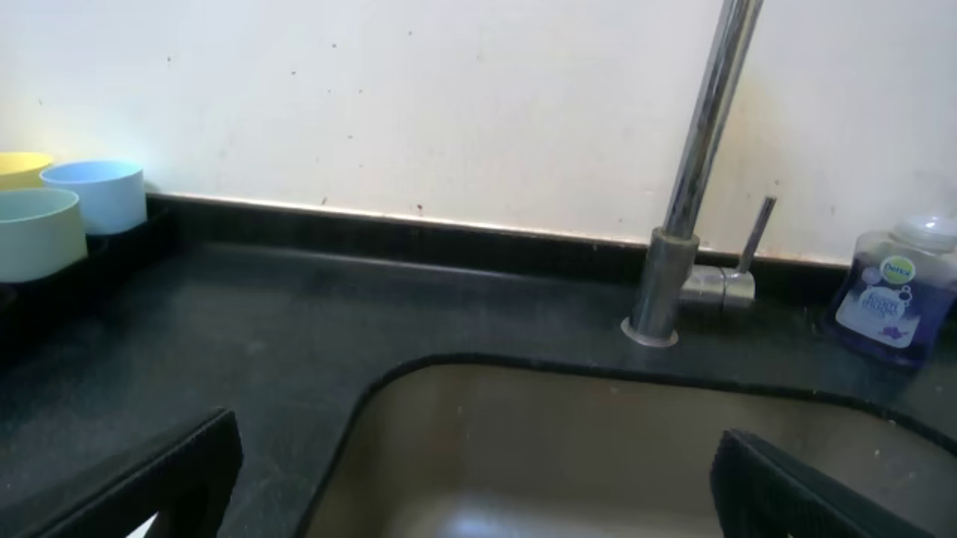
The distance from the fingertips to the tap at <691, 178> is 31.2 cm.
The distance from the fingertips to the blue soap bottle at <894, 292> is 43.2 cm.
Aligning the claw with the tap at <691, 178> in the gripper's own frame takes 15.0 cm right and 3.2 cm down.
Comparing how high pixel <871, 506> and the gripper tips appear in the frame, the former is lower.
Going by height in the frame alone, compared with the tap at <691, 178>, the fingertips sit lower.
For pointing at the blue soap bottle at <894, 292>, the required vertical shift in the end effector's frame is down.
